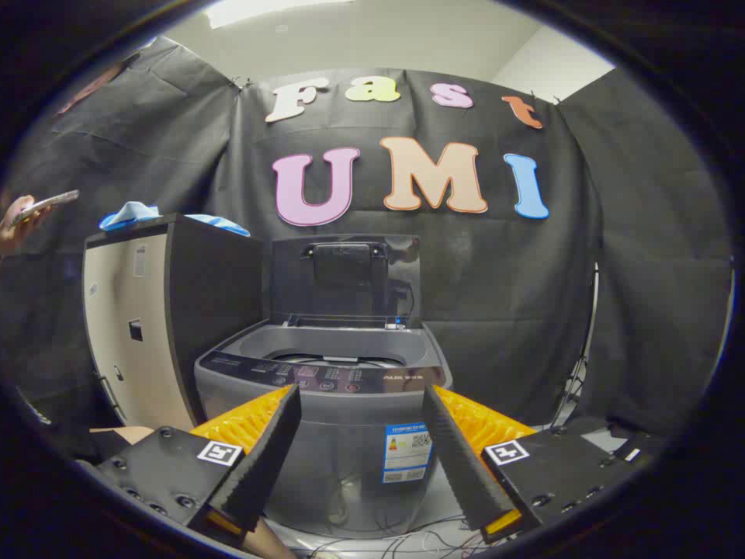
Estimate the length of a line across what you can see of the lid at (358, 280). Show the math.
Real span ~ 33.9 cm
Endpoints: (271, 279), (420, 282)
Span in the image = sqrt((420 - 271)**2 + (282 - 279)**2) = 149 px
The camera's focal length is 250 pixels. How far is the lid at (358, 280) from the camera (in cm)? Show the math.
Distance from the camera = focal length * real span / span in the image = 250 * 33.9 / 149 = 56.9 cm
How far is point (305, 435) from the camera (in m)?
0.246
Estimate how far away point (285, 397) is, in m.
0.124
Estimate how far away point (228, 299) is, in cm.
43.7
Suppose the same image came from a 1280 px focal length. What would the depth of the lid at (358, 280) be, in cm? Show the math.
Distance from the camera = focal length * real span / span in the image = 1280 * 33.9 / 149 = 291.2 cm
